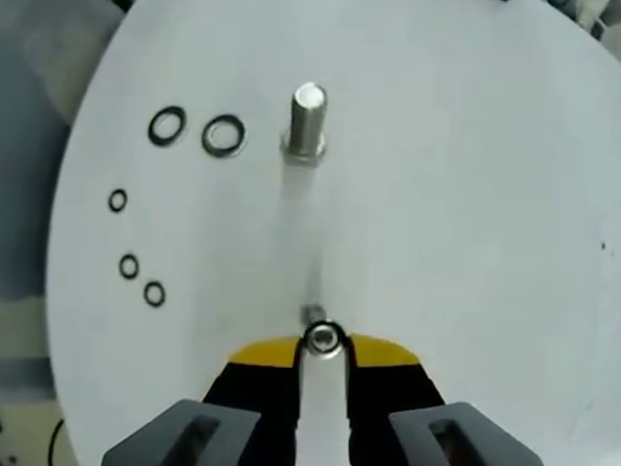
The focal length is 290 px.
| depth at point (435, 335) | 7.4 in |
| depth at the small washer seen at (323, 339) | 4.8 in |
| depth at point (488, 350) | 7.5 in |
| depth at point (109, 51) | 7.9 in |
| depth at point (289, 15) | 8.5 in |
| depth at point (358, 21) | 8.7 in |
